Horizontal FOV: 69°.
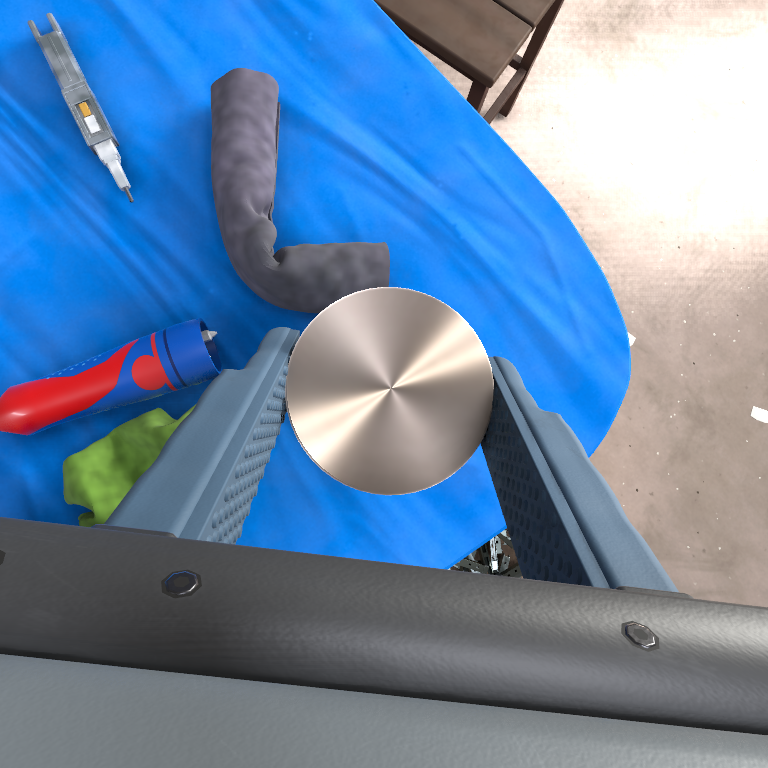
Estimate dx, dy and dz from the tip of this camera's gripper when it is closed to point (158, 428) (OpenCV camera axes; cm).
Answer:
(-14.2, 3.2, 14.1)

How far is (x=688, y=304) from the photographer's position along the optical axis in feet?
3.962

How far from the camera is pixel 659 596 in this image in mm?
80

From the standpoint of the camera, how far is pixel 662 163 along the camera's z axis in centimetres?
124.8

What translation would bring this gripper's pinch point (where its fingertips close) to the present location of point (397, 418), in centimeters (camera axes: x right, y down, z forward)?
(0.3, 1.5, -3.1)

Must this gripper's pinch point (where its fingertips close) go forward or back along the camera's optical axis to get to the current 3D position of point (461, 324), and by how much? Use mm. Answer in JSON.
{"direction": "back", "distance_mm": 26}

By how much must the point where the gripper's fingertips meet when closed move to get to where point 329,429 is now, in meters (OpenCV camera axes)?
(-0.018, 0.018, -0.033)

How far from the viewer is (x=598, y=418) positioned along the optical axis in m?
0.395

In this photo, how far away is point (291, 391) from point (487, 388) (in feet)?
0.205

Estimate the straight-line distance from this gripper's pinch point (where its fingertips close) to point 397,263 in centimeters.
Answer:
20.8

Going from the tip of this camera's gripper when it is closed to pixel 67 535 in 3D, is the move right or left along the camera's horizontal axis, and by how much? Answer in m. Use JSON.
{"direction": "left", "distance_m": 0.043}

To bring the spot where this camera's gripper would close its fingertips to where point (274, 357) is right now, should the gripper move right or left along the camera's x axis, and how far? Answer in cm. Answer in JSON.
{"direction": "left", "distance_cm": 3.5}

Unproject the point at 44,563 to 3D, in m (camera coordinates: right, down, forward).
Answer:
(-0.042, 0.022, 0.069)

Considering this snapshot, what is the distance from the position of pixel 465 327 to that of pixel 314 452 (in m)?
0.063

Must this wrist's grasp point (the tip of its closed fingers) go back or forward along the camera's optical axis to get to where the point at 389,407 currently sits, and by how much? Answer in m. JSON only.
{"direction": "back", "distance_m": 0.031}

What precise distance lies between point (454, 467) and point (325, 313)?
64mm

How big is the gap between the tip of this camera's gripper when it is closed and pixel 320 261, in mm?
160

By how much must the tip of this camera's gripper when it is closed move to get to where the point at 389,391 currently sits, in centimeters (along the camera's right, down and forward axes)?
(0.0, 0.7, -3.0)

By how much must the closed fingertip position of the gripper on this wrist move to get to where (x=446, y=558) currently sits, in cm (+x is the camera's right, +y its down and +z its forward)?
(4.0, 12.1, 16.6)

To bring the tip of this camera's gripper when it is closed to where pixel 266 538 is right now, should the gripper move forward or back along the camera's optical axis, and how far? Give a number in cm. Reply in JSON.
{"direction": "forward", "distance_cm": 15.9}
